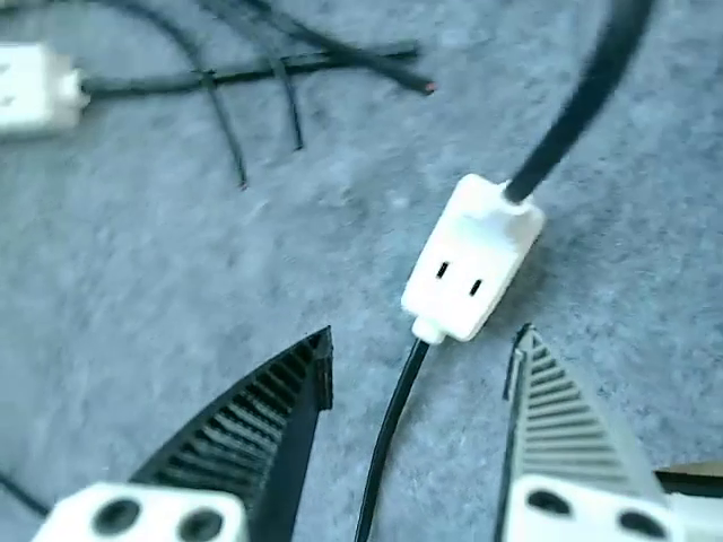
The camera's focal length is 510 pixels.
In this image, which is closer: the white two-slot socket seen at <469, 263> or the spot at <453, 352>? Answer: the white two-slot socket seen at <469, 263>
distance from camera to the spot at <715, 98>? A rough figure will do. Answer: 153 mm
Guess how far the spot at <244, 176> is from the lens. A rough figure will do. Answer: 196 mm
Camera distance of the spot at <714, 518>? A rough figure will do. Answer: 164 mm
Say the depth of the spot at <379, 81>. A rough figure will do. Answer: 177 mm
Distance from the spot at <379, 81> to the spot at <199, 199>? A rough figure will do. Answer: 83 mm
